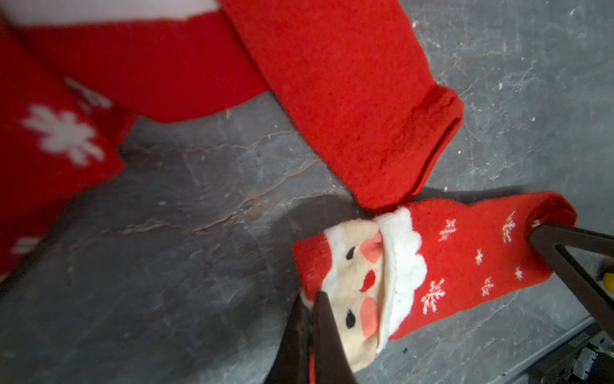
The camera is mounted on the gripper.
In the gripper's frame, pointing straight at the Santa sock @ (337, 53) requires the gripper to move up.
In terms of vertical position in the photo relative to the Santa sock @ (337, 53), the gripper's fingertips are further down.
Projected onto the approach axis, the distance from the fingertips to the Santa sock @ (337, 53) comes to 1.9 inches.
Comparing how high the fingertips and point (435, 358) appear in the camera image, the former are higher.
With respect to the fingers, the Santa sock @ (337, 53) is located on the right.
